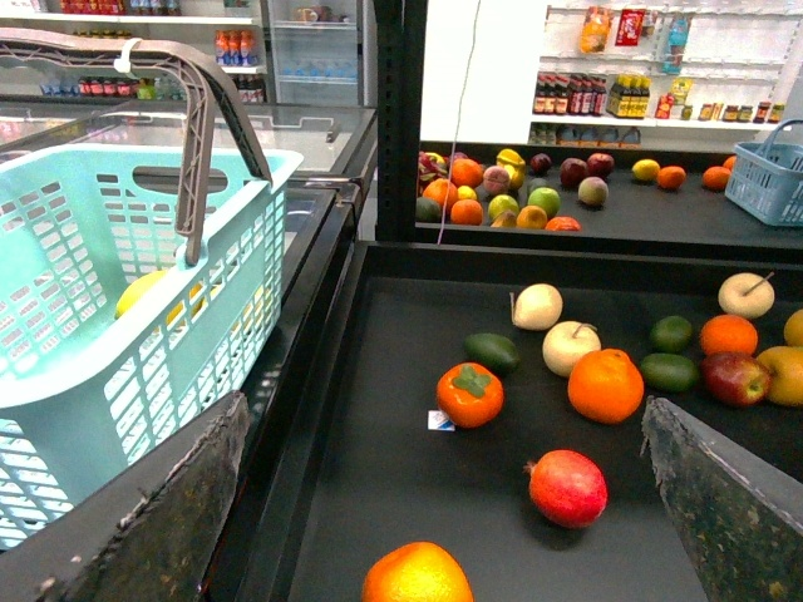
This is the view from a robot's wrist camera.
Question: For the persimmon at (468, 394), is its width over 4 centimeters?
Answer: Yep

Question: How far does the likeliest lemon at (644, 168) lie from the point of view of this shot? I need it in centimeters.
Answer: Roughly 163.1 centimeters

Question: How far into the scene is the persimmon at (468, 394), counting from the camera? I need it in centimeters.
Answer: Roughly 63.5 centimeters

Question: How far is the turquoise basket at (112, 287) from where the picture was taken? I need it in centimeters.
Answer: Roughly 57.6 centimeters

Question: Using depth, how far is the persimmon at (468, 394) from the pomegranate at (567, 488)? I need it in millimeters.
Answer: Roughly 169 millimeters

